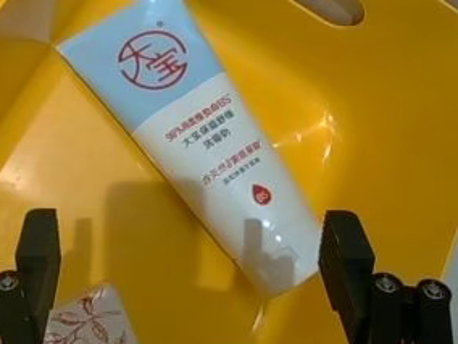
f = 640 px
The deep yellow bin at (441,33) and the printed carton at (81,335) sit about 23 centimeters from each other.
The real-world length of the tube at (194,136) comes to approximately 18 centimeters.
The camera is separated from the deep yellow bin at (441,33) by 30 centimeters.
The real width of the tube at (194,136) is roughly 6 centimeters.
